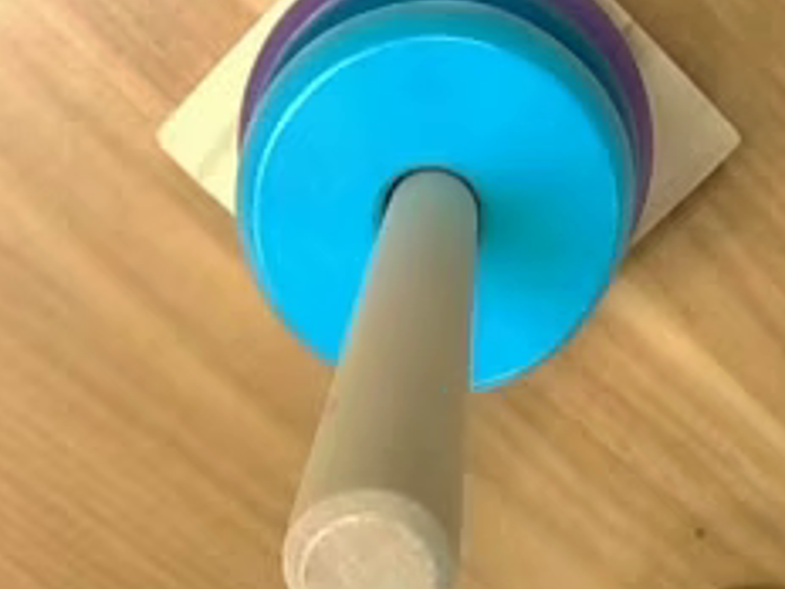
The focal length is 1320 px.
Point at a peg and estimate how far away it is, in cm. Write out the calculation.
Location: (404, 390)
Endpoints: (326, 398), (464, 413)
Size in the image = sqrt((464 - 326)^2 + (413 - 398)^2) = 139 px
Physical size ≈ 1.3 cm
Distance from the camera = focal length * physical size / size in the image = 1320 * 1.3 / 139 = 12.3 cm
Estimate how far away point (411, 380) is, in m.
0.128
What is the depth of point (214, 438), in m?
0.301
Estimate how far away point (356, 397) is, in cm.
12.4
